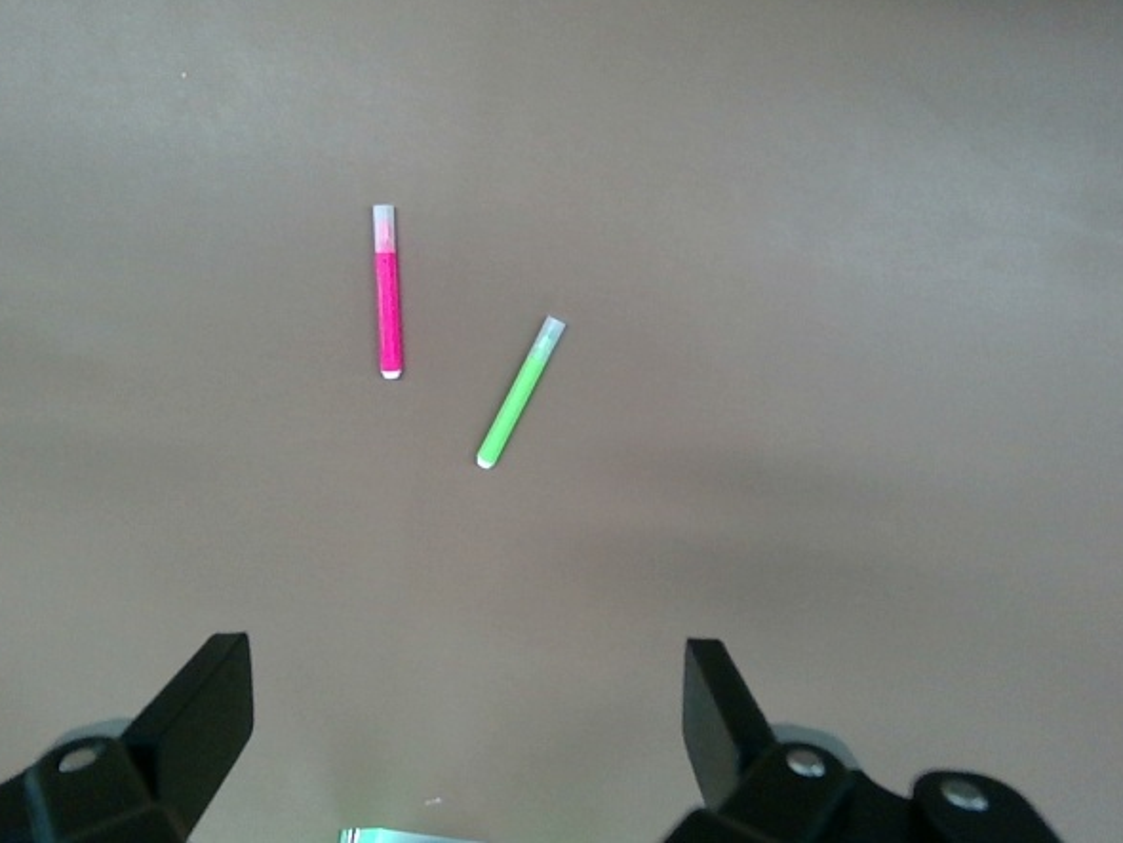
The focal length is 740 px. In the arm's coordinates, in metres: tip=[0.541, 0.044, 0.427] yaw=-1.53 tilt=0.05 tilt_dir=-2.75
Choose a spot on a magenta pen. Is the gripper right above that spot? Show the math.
Magenta pen: pixel (389, 301)
Spot straight below the gripper: (495, 374)
Offset right in the image ≈ -0.081 m
Offset up in the image ≈ 0.059 m
Image right, in the arm's axes = (cos(yaw), sin(yaw)) = (cos(-1.53), sin(-1.53)) = (0.041, -0.999)
Image up, in the arm's axes = (-sin(yaw), cos(yaw)) = (0.999, 0.041)
Move = offset right * image right + offset up * image up = -0.081 * (0.041, -0.999) + 0.059 * (0.999, 0.041) = (0.056, 0.083) m
Goal = tip + move = (0.541, 0.044) + (0.056, 0.083) = (0.597, 0.127) m
Length of the move = sqrt(0.056^2 + 0.083^2) = 0.100 m
Lined up (within 0.02 m)? 0.100 >= 0.02, so no
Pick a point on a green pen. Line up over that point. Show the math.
Green pen: pixel (520, 396)
Spot straight below the gripper: (495, 374)
Offset right in the image ≈ 0.019 m
Offset up in the image ≈ -0.017 m
Image right, in the arm's axes = (cos(yaw), sin(yaw)) = (cos(-1.53), sin(-1.53)) = (0.041, -0.999)
Image up, in the arm's axes = (-sin(yaw), cos(yaw)) = (0.999, 0.041)
Move = offset right * image right + offset up * image up = 0.019 * (0.041, -0.999) + (-0.017) * (0.999, 0.041) = (-0.016, -0.020) m
Goal = tip + move = (0.541, 0.044) + (-0.016, -0.020) = (0.525, 0.024) m
Length of the move = sqrt((-0.016)^2 + (-0.020)^2) = 0.026 m
Already lined up (within 0.02 m)? 0.026 >= 0.02, so no
